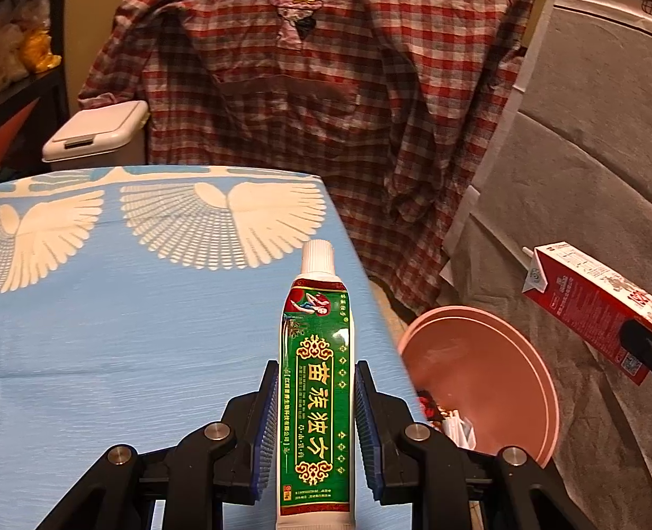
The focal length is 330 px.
Estimate the distance between the camera and the surface at (139, 462). Reply in plain English.
Answer:
6.1 cm.
Work out how far the surface at (326, 275) is from the surface at (591, 277). Reply in plain English.
Answer:
Estimated: 17.2 cm.
Checking: how far is the surface at (591, 277) from my camera right now? Reply in plain English.
Answer:
I'd say 15.7 cm.
depth from camera for the surface at (429, 284)
Reply in plain English.
Answer:
Maybe 63.2 cm.
Would you say the surface at (439, 160) is behind the surface at (67, 350), depth-wise, from the camera's view? (yes/no)
Answer:
Yes.
between the surface at (302, 42) and the surface at (326, 275) which is further from camera
Reply in plain English.
Answer:
The surface at (302, 42), I'd say.
